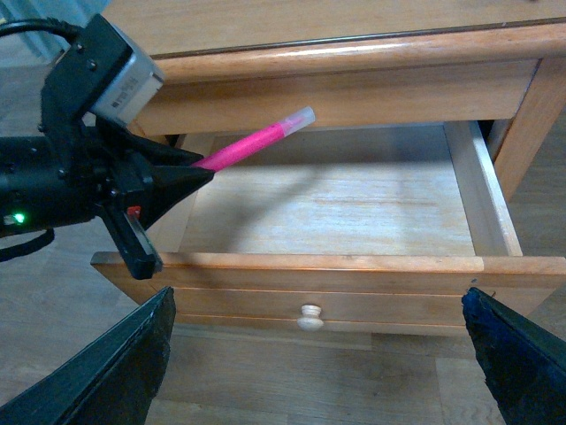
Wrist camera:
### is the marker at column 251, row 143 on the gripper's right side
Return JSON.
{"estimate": false}

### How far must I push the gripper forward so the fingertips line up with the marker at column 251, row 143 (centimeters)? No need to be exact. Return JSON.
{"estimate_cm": 22}

